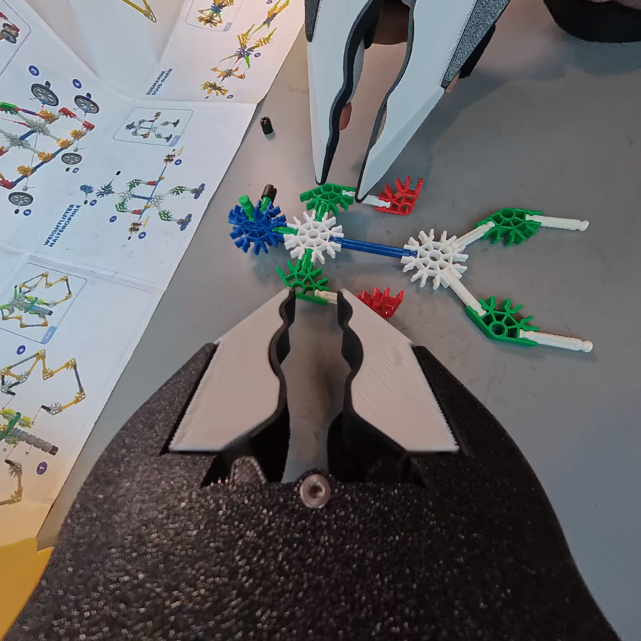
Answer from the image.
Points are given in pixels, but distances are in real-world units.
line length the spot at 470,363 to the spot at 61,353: 270 mm.
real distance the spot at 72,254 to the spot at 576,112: 398 mm.
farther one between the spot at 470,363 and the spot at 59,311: The spot at 59,311.
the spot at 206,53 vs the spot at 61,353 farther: The spot at 206,53.
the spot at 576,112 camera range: 190 mm.
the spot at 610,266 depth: 153 mm.
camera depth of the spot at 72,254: 222 mm.
